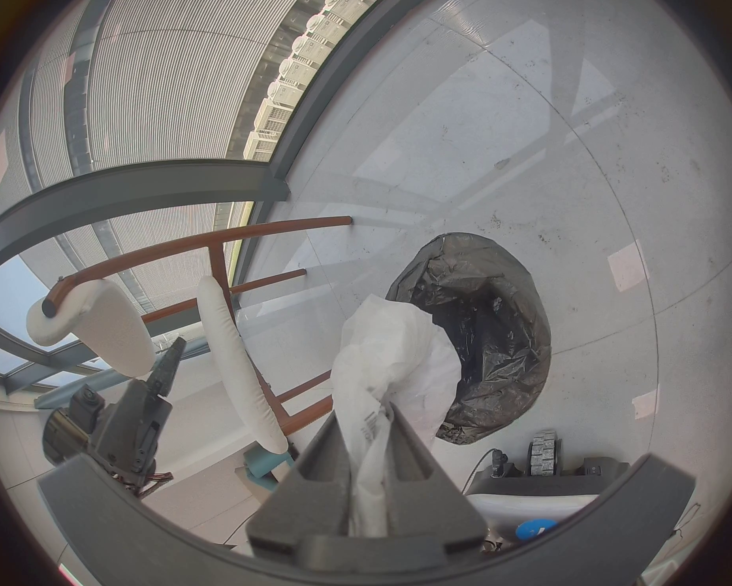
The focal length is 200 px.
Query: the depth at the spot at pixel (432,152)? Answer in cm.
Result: 39.5 cm
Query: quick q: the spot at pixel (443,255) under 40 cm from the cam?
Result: yes
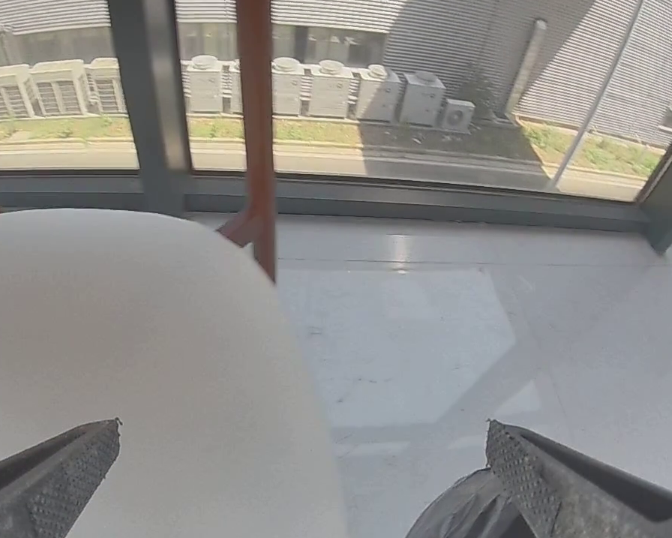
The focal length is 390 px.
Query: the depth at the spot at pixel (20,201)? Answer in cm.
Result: 78.3 cm
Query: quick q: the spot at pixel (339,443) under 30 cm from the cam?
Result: no
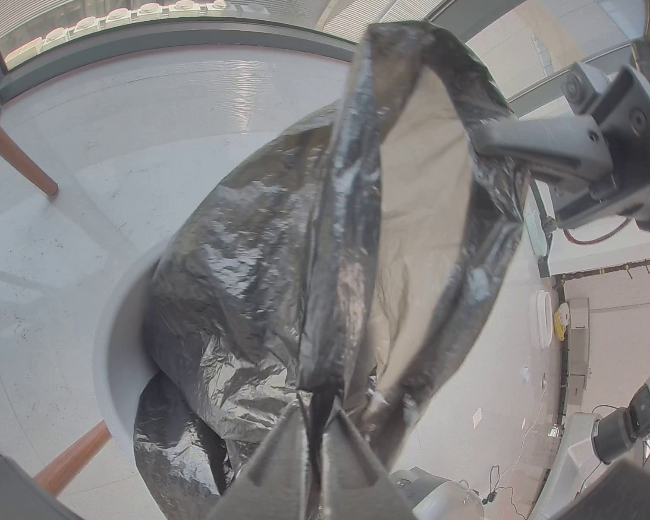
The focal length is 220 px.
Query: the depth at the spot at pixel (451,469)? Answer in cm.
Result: 56.6 cm
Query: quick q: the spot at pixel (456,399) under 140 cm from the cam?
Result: yes
